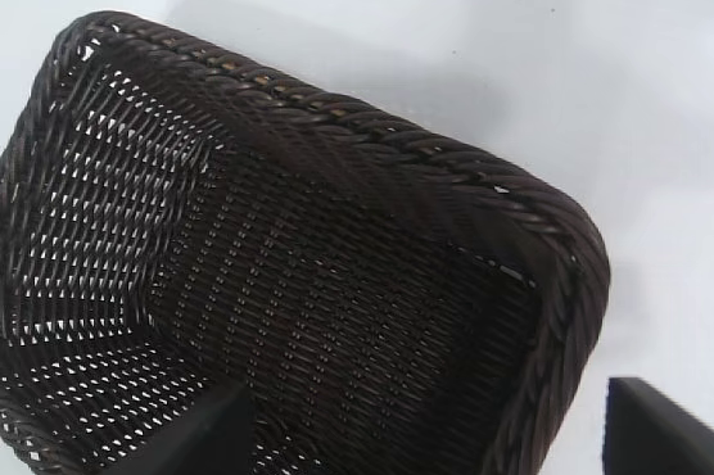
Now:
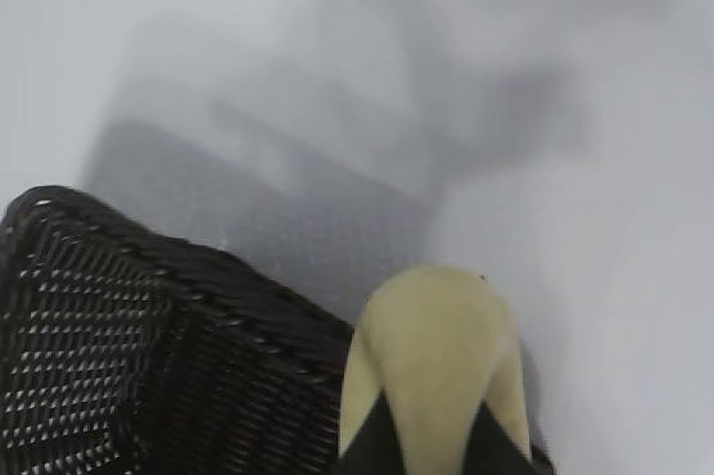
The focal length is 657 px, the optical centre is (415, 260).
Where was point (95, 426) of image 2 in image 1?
[112, 298]
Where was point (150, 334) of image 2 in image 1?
[173, 212]
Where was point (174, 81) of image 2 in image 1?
[216, 3]
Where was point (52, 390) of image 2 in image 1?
[74, 245]
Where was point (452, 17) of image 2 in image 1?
out of view
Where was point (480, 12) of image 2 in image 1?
out of view
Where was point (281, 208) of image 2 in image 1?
hidden
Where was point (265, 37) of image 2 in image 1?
out of view
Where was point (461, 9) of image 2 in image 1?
out of view
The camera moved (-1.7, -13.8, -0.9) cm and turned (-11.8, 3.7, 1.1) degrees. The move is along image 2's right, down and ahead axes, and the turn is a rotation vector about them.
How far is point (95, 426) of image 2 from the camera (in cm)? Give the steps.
Same point in image 1: (112, 298)
Lens distortion: small
Corrected for the turn = (112, 298) rotated by (11.8, -3.7, -1.1) degrees = (55, 167)
Parallax in y = 167 - 426 = -259 px
Pixels from centre = 167 - 260 = -93 px
Depth = (focal length × move down - pixels from centre × move ahead) / parallax = (657 × (-13.8) - (-93) × (-0.9)) / (-259) = (-9066.6 - 83.7) / (-259) = -9150.3 / (-259) = 35.3 cm
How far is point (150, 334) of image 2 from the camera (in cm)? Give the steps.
Same point in image 1: (173, 212)
Lens distortion: small
Corrected for the turn = (173, 212) rotated by (11.8, -3.7, -1.1) degrees = (111, 74)
Parallax in y = 74 - 334 = -260 px
Pixels from centre = 74 - 260 = -186 px
Depth = (focal length × move down - pixels from centre × move ahead) / parallax = (657 × (-13.8) - (-186) × (-0.9)) / (-260) = (-9066.6 - 167.4) / (-260) = -9234 / (-260) = 35.5 cm
